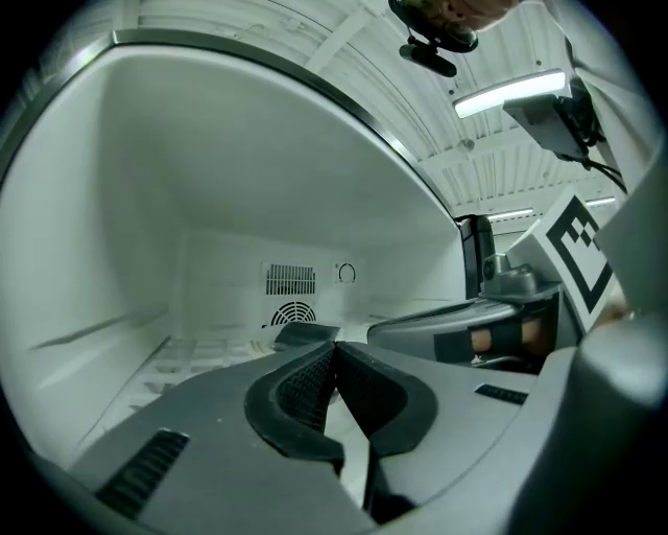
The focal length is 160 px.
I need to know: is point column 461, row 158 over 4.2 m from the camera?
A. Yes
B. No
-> B. No
